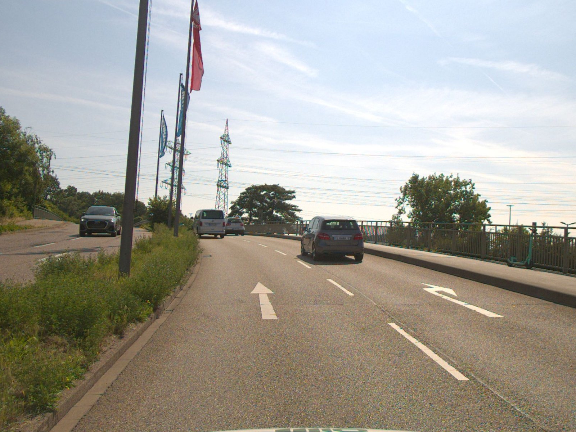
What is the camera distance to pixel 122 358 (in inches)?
250

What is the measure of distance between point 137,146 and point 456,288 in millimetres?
7296

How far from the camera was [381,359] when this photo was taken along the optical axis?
6.28 m

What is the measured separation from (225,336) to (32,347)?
2.84 meters

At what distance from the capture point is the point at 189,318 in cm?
873

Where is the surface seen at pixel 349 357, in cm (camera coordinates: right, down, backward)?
(68, 149, -644)

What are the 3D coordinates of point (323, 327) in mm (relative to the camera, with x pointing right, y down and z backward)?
(493, 1492, -8160)

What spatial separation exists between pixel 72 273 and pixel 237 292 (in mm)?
4067

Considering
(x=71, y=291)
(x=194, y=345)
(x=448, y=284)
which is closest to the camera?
(x=71, y=291)

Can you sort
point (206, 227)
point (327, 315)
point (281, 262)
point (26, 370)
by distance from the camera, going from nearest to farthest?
point (26, 370), point (327, 315), point (281, 262), point (206, 227)

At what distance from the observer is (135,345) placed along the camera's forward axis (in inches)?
272

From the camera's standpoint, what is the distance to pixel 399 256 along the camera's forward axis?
20.5 metres

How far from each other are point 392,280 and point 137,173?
677 centimetres

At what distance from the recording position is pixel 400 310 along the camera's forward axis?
9.78m

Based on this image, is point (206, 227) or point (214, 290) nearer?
point (214, 290)

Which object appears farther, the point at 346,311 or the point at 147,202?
the point at 147,202

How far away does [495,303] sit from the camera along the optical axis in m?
10.6

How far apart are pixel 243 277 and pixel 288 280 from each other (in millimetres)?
1273

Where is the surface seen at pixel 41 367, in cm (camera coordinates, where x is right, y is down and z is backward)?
(-186, 109, -441)

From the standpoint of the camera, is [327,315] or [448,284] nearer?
[327,315]

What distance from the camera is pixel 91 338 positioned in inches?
242

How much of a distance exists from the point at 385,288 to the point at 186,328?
19.1 ft

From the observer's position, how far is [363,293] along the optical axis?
11.6 metres
